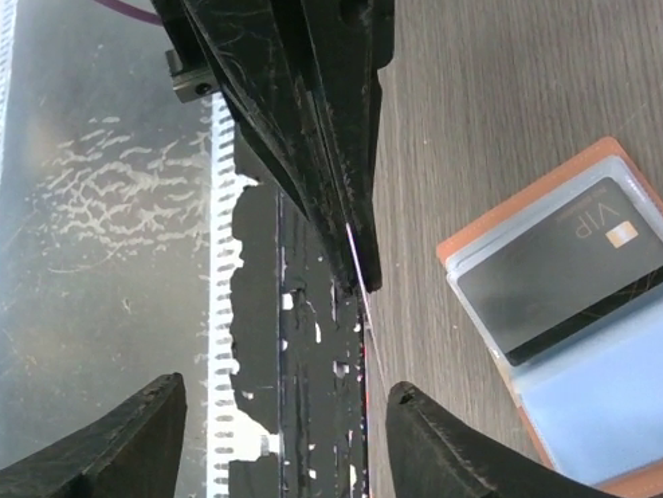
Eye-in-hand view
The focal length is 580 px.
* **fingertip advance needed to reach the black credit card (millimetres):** 111
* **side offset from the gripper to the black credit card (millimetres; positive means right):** 133
